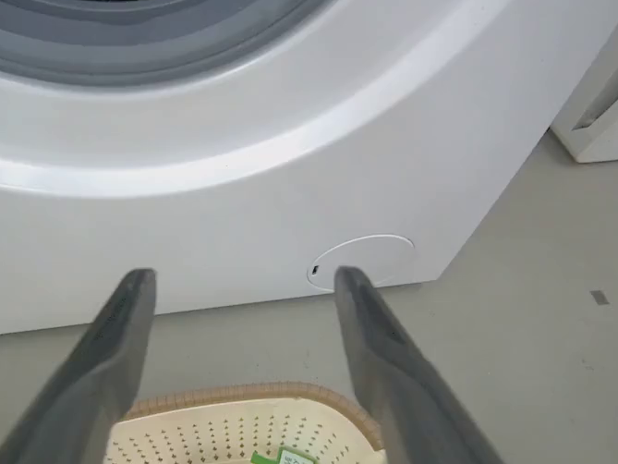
At which pixel can you see the cream basket, and how far away, in mm?
Answer: (222, 414), 338 mm
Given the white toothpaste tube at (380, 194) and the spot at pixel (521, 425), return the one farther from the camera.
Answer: I don't see a white toothpaste tube.
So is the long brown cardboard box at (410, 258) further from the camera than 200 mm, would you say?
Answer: This photo doesn't show any long brown cardboard box.
